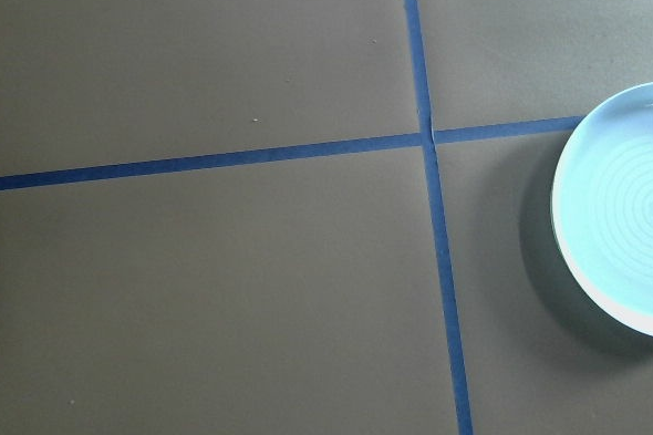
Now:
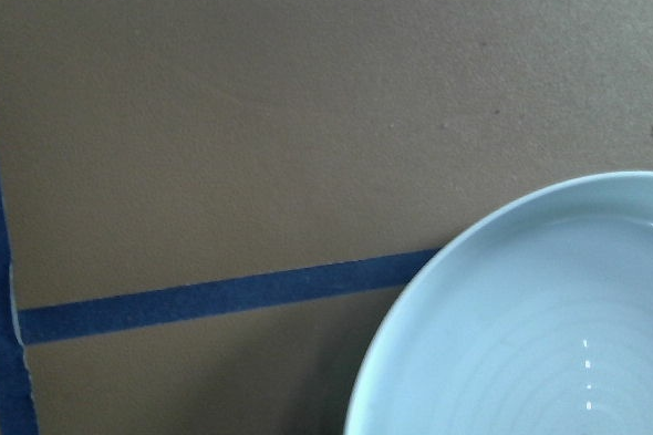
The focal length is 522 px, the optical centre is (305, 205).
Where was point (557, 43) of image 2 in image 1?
[636, 36]
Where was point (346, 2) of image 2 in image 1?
[541, 22]
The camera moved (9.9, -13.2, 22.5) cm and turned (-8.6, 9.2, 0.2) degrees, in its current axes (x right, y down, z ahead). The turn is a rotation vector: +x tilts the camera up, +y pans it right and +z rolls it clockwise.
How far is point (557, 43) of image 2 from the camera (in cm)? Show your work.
Match in image 1: (636, 36)
Lens distortion: small
Without the rotation = (636, 36) rotated by (8.6, -9.2, -0.2) degrees = (543, -38)
Parallax in y = -38 - 43 = -81 px
Pixels from centre = -38 - 205 = -243 px
Depth = (focal length * move down - pixels from centre * move ahead) / parallax = (522 * (-13.2) - (-243) * 22.5) / (-81) = (-6890.4 - (-5467.5)) / (-81) = -1422.9 / (-81) = 17.6 cm
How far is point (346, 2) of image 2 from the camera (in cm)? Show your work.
Match in image 1: (541, 22)
Lens distortion: small
Without the rotation = (541, 22) rotated by (8.6, -9.2, -0.2) degrees = (457, -58)
Parallax in x = 457 - 346 = 111 px
Pixels from centre = 457 - 305 = 152 px
Depth = (focal length * move right - pixels from centre * move ahead) / parallax = (522 * 9.9 - 152 * 22.5) / 111 = (5167.8 - 3420) / 111 = 1747.8 / 111 = 15.7 cm
